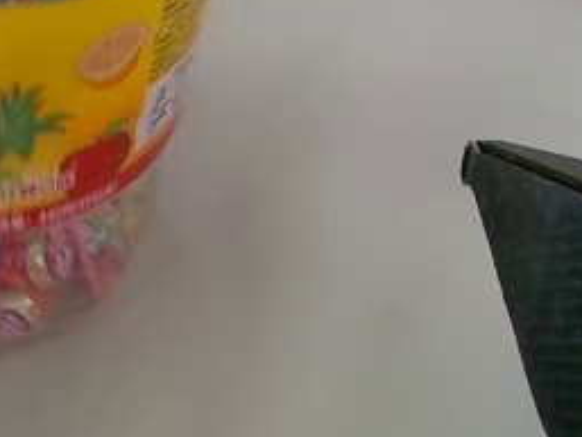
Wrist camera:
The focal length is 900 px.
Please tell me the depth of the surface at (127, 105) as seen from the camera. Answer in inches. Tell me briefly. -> The camera is 8.1 in from the surface at (127, 105).
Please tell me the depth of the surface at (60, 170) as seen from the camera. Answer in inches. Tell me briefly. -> The camera is 8.1 in from the surface at (60, 170).
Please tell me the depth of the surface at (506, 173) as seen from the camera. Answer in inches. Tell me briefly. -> The camera is 4.1 in from the surface at (506, 173).
